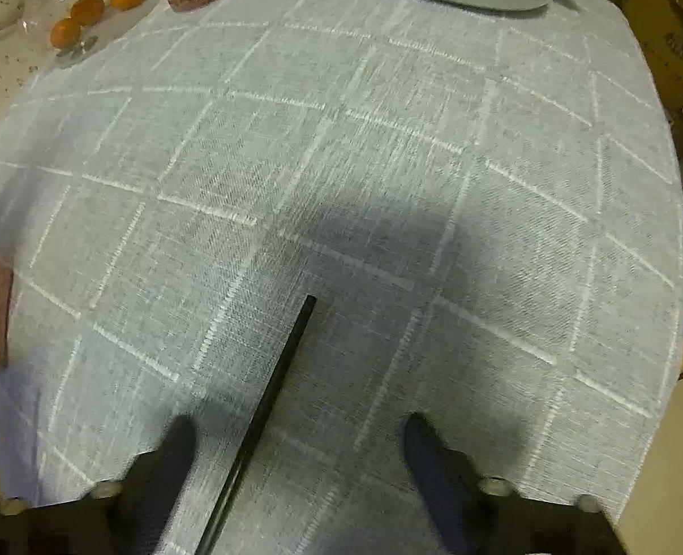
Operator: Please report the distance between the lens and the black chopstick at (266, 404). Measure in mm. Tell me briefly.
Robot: The black chopstick at (266, 404) sits 123 mm from the camera.
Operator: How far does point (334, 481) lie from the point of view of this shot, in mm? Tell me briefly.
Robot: The camera is separated from point (334, 481) by 113 mm.
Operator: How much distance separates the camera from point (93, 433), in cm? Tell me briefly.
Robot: Point (93, 433) appears at a camera distance of 12.1 cm.
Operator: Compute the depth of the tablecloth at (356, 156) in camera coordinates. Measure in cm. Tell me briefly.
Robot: The tablecloth at (356, 156) has a depth from the camera of 15.3 cm.
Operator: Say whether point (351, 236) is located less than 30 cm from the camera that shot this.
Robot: yes
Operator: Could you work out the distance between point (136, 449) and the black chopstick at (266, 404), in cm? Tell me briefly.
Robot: The black chopstick at (266, 404) lies at a distance from point (136, 449) of about 6.6 cm.
